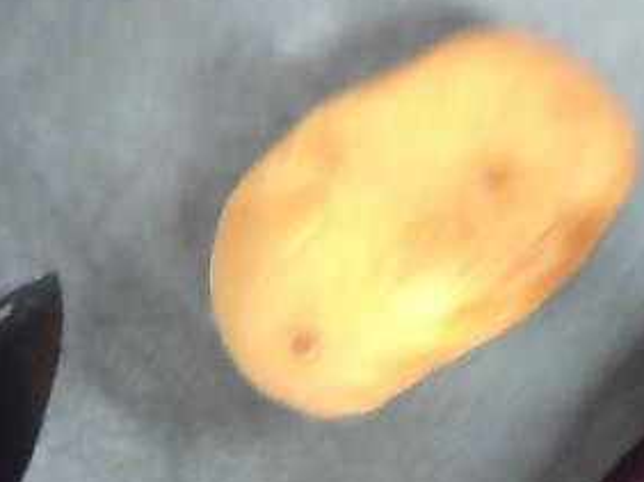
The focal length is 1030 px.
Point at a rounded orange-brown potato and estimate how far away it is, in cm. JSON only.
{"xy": [446, 190], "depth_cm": 20.2}
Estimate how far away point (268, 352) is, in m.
0.207
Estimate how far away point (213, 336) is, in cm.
25.2
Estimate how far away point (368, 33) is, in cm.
26.2
